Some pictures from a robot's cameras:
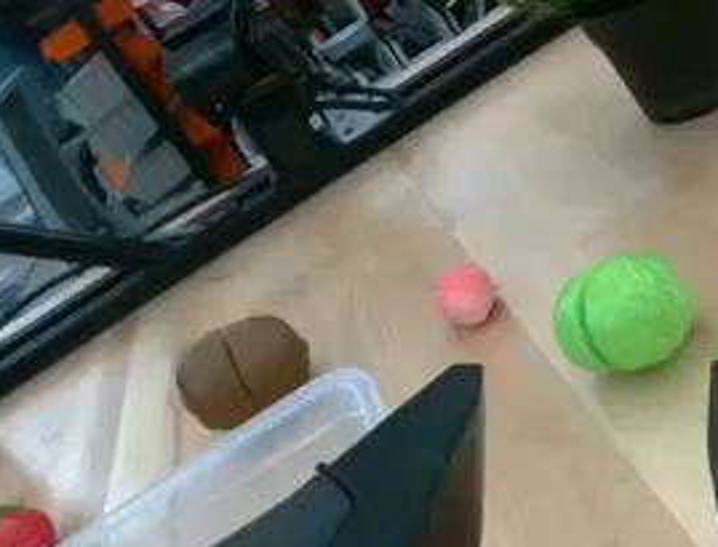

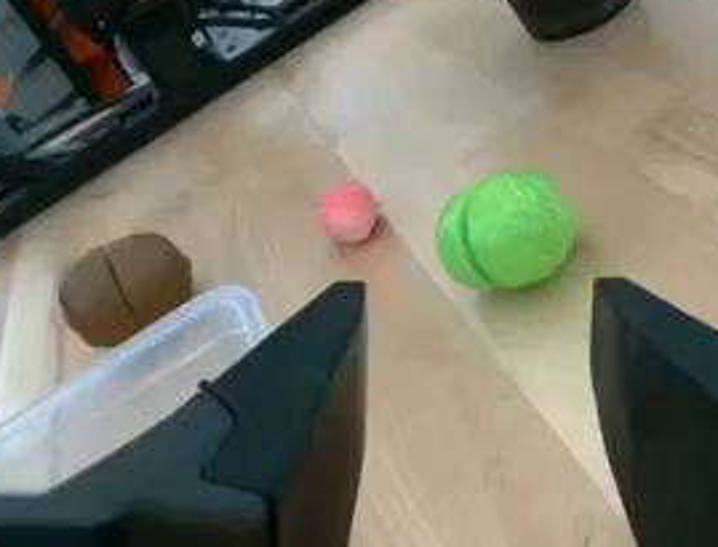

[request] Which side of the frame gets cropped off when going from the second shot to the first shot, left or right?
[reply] right
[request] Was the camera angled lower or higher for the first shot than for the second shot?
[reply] higher
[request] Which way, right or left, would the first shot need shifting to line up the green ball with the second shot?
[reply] left
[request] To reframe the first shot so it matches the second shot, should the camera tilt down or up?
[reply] down
